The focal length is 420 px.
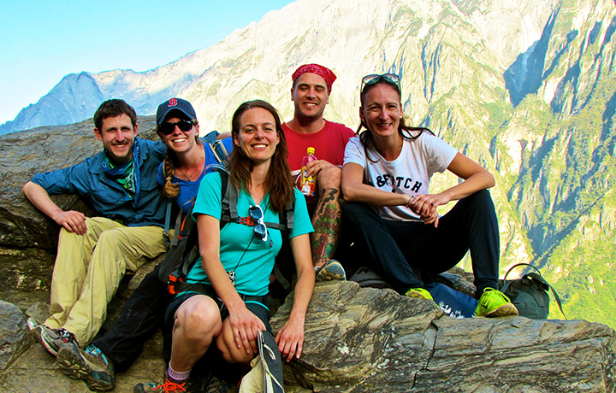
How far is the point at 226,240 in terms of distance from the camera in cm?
446

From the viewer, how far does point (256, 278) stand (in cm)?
459

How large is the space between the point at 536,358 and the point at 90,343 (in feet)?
15.9

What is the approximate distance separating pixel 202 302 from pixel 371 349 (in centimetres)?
187

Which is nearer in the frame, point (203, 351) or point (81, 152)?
point (203, 351)

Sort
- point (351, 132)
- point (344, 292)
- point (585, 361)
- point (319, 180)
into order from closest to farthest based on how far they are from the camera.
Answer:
1. point (585, 361)
2. point (344, 292)
3. point (319, 180)
4. point (351, 132)

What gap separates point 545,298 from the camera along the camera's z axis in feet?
18.2

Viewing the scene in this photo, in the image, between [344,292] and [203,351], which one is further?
[344,292]

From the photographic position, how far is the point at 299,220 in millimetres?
4812

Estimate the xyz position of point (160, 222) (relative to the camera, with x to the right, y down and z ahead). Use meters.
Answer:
(-2.34, 0.41, 6.65)

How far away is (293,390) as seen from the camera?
14.8ft

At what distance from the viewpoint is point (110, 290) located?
542 cm

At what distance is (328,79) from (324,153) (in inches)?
55.7

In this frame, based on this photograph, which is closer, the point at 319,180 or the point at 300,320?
the point at 300,320

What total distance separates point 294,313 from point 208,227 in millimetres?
1254

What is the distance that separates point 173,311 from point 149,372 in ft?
5.46

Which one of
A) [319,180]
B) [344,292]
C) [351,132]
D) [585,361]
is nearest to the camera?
[585,361]

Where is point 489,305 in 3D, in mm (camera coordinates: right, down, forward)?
(2097, 1258, 4840)

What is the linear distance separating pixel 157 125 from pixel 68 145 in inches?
159

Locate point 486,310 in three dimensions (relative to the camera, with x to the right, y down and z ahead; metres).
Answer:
(2.09, 1.34, 4.91)

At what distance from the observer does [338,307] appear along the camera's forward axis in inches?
196

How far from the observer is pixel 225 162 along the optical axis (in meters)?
4.89

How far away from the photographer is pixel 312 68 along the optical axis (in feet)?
24.2
